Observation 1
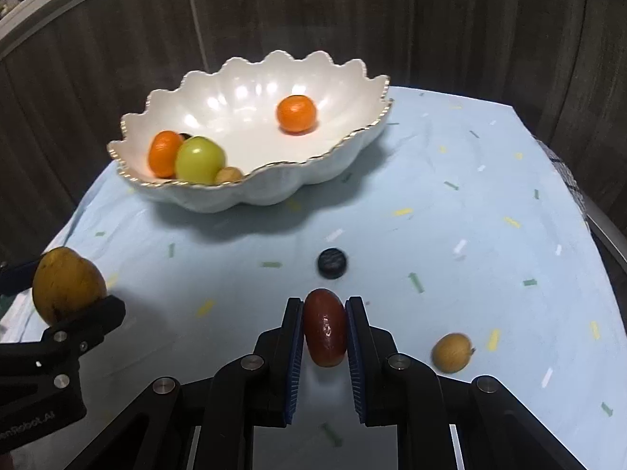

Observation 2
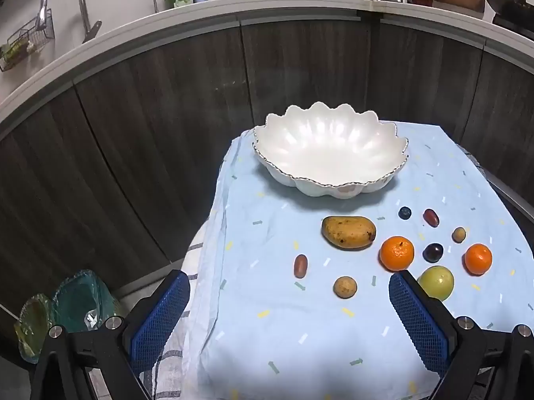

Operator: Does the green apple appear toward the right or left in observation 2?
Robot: right
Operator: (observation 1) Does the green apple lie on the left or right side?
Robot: left
